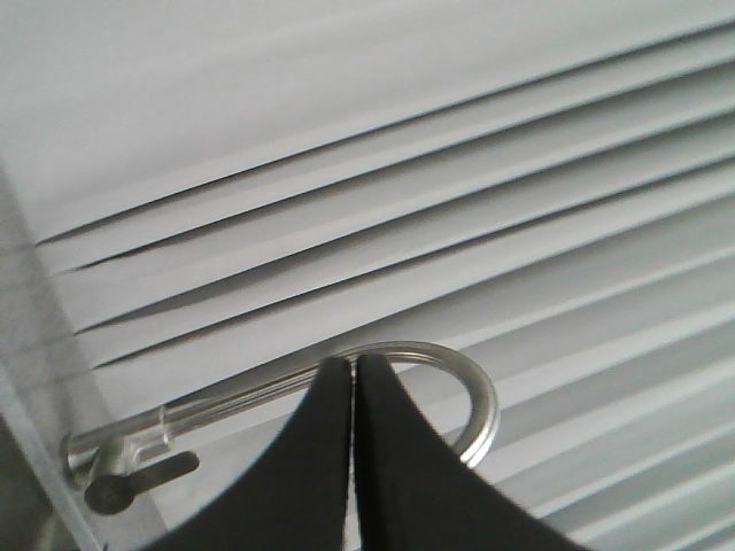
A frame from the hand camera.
Q: How far is the surface at 710,390 from where the picture was taken (centimetres)? Tell me briefly.
A: From the viewpoint of this photo, the surface at 710,390 is 88.4cm away.
Q: Depth to the surface at 72,356, please. (in centimetres) Tell me briefly.
A: The surface at 72,356 sits 64.0cm from the camera.
Q: Determine the distance from the surface at 210,258 to the surface at 486,20. (in centimetres) Tell me briefly.
A: The real-world distance between the surface at 210,258 and the surface at 486,20 is approximately 42.3cm.
Q: What is the depth value of the surface at 210,258 (centimetres)? Tell me briefly.
A: The surface at 210,258 sits 66.5cm from the camera.
Q: Estimate depth: the surface at 486,20. (in centimetres) Tell me briefly.
A: The estimated depth of the surface at 486,20 from the camera is 65.3cm.
Q: I'd like the distance from the camera to the surface at 490,178. (in centimetres) Tell me briefly.
A: The range from the camera to the surface at 490,178 is 70.0cm.
